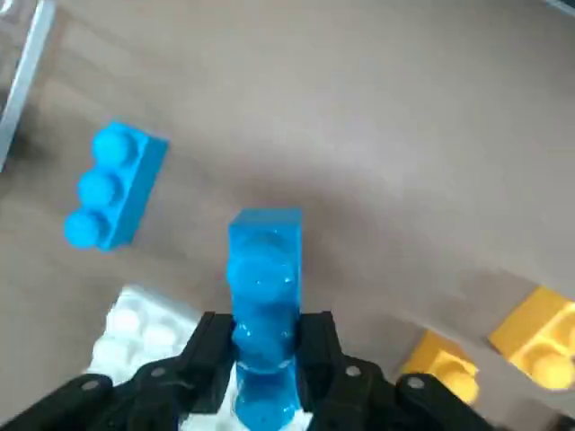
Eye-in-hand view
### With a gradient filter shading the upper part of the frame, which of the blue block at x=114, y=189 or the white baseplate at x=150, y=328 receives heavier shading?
The blue block.

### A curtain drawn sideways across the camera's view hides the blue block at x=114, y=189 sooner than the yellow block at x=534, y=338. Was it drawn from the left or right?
Left.

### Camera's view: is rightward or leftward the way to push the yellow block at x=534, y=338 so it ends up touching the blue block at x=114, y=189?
Leftward.

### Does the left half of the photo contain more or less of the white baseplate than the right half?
More.

